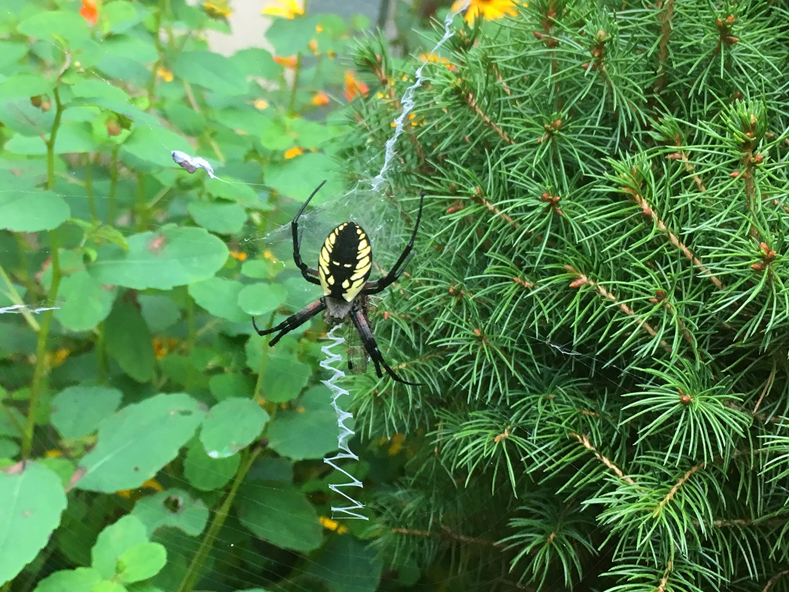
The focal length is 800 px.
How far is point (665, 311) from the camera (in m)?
0.245
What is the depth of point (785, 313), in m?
0.227
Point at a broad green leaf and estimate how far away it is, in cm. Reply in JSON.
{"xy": [161, 258], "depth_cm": 33.8}
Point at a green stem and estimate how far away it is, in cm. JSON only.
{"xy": [50, 296], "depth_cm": 35.1}
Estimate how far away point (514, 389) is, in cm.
28.3
